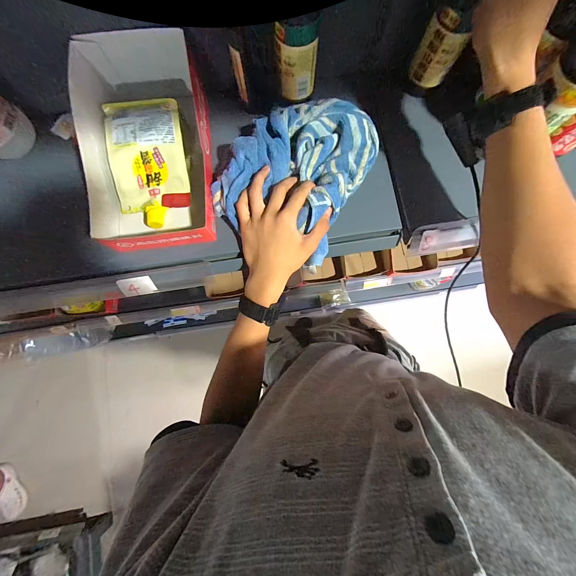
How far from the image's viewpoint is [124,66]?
0.38 metres

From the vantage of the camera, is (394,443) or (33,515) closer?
(394,443)

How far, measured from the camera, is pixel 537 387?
247mm

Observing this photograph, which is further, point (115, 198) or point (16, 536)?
point (16, 536)

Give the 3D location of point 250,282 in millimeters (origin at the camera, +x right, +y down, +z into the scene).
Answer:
(-55, -8, 379)

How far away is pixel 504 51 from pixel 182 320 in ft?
4.53

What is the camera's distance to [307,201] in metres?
0.37

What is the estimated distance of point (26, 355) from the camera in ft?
4.16

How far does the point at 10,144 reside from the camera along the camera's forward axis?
0.39m

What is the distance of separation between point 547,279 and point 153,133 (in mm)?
529

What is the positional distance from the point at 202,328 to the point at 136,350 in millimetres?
371

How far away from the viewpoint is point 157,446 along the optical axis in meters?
0.33

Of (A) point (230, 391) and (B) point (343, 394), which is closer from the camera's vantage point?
(B) point (343, 394)

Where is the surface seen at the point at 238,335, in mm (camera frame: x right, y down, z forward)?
(-73, 70, 385)

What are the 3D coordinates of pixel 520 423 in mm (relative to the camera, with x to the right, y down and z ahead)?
(183, 107, 204)

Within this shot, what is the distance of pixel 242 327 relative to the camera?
0.39 metres

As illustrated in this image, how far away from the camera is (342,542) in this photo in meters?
0.15

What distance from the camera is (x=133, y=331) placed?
52.54 inches

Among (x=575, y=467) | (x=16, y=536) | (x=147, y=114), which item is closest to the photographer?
(x=575, y=467)

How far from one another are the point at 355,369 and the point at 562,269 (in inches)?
9.58

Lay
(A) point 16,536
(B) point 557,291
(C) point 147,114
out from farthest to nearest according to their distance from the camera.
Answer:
(A) point 16,536, (C) point 147,114, (B) point 557,291

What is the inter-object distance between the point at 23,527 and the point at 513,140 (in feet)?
8.48

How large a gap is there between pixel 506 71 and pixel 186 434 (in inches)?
21.67
